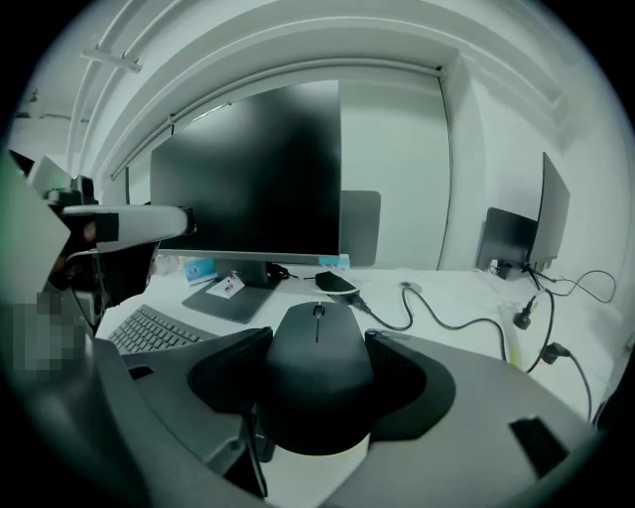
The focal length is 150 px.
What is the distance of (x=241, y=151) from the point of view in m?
0.211

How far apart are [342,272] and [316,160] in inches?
13.84

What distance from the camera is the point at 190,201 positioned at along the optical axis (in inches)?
9.98

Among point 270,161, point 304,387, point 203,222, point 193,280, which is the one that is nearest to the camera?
point 304,387

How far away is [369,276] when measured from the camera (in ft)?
1.483

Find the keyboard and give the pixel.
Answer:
[148, 328]

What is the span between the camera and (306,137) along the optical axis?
0.192 metres

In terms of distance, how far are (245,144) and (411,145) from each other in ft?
2.331

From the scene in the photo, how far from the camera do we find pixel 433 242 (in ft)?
2.124

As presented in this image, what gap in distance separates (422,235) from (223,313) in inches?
32.54

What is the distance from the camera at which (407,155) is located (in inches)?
21.70

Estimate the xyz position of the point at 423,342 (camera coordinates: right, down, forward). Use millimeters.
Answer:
(57, 49, 65)

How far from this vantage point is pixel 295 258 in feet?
0.815

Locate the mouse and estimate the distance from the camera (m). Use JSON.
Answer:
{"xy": [317, 372], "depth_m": 0.069}

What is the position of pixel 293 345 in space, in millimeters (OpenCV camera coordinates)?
(-16, 59, 86)

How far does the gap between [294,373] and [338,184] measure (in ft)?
0.720

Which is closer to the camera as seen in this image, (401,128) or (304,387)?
(304,387)

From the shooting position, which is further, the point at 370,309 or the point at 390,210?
the point at 390,210

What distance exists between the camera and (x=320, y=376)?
67 millimetres
